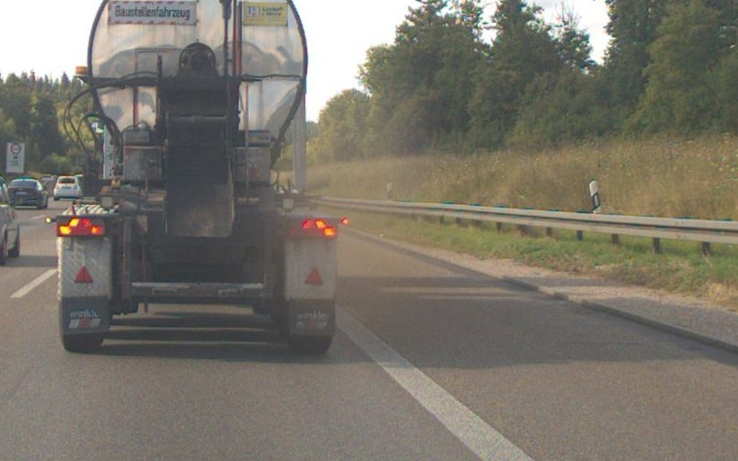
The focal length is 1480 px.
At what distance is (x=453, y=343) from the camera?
46.6 feet

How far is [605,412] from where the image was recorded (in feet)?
33.1

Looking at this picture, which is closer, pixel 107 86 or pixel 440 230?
pixel 107 86

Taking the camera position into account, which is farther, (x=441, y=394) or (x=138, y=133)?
(x=138, y=133)

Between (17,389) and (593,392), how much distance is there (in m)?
4.18

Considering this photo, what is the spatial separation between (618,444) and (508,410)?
4.32 ft

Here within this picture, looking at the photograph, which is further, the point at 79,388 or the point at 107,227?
the point at 107,227

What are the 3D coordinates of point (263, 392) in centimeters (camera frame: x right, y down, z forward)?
(-77, 112, 1077)

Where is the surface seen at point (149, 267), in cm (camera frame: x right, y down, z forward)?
(-186, 31, 1249)

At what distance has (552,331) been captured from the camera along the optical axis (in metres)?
15.4

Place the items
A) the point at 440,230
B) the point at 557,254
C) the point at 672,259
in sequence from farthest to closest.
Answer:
the point at 440,230 → the point at 557,254 → the point at 672,259

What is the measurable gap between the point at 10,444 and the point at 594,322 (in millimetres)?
9373

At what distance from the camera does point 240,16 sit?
13.1 metres

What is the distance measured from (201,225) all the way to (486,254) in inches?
723

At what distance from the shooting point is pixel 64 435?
8.78 metres

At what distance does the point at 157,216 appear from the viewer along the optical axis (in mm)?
12424

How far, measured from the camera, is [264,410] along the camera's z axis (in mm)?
9836

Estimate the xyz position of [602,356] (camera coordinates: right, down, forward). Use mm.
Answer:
(2035, 1052, 13444)

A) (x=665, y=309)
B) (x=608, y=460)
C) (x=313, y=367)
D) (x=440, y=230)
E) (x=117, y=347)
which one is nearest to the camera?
(x=608, y=460)

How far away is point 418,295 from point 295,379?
871cm

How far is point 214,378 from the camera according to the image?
448 inches

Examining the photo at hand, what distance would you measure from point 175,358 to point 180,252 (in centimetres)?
87

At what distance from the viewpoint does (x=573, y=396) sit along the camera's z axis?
10914 mm
